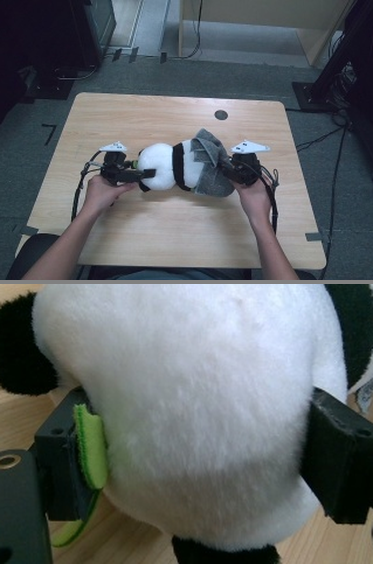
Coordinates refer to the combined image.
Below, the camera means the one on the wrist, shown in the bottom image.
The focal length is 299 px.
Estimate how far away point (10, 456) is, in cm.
7.1
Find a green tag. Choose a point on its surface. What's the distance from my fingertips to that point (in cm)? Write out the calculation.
Where the fingertips would meet: at (191, 415), depth ≈ 11.2 cm
Green tag: at (91, 446), depth ≈ 7.6 cm
Forward = object depth - fingertip depth = 7.6 - 11.2 = -3.6 cm
Right of the fingertips ≈ -2.9 cm
Down from the fingertips ≈ 0.6 cm
Straight-line distance = √(forward² + right² + down²) = √((-3.6)² + (-2.9)² + 0.6²) = 4.7 cm
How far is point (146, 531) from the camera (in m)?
0.139
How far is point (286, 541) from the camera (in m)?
0.170
